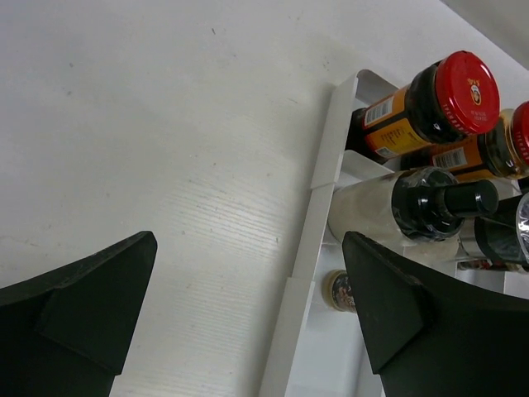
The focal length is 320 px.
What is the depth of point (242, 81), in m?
0.32
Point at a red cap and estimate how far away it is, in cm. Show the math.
Pixel: (465, 84)
Endpoints: (452, 54), (483, 132)
Apparent size = √((483 - 452)² + (132 - 54)²) = 84 px
Actual size ≈ 6.3 cm
Depth = focal length × actual size / apparent size = 320 × 6.3 / 84 = 24.0 cm
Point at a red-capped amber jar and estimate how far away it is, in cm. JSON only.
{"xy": [449, 103], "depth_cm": 23.1}
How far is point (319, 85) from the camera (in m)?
0.36
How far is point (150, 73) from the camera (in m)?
0.28
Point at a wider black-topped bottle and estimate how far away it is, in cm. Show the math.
Pixel: (407, 208)
Endpoints: (406, 171), (418, 242)
Apparent size = √((418 - 406)² + (242 - 171)²) = 72 px
Actual size ≈ 5.6 cm
Depth = focal length × actual size / apparent size = 320 × 5.6 / 72 = 24.9 cm
